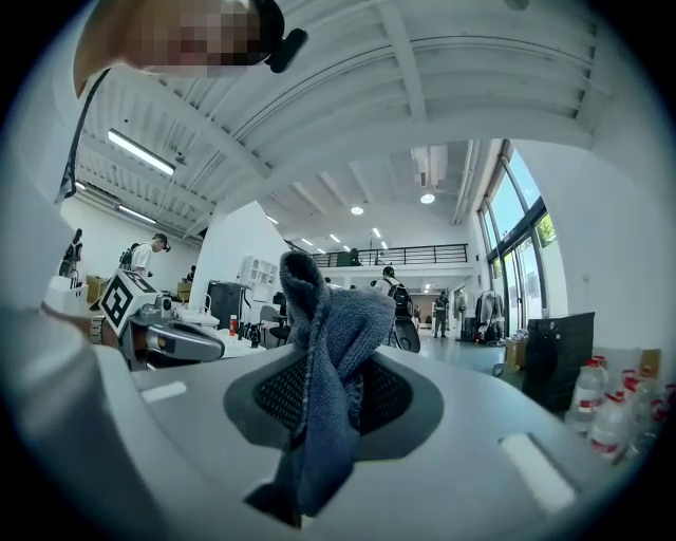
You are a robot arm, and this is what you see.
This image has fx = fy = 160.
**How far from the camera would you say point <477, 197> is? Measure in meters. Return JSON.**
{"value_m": 4.028}

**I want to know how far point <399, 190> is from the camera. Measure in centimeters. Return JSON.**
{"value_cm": 618.4}

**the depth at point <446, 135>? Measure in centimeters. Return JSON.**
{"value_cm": 102.0}

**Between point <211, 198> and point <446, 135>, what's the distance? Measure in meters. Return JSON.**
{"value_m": 3.908}

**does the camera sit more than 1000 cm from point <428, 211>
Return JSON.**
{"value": false}

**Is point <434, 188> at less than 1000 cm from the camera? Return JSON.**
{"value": true}

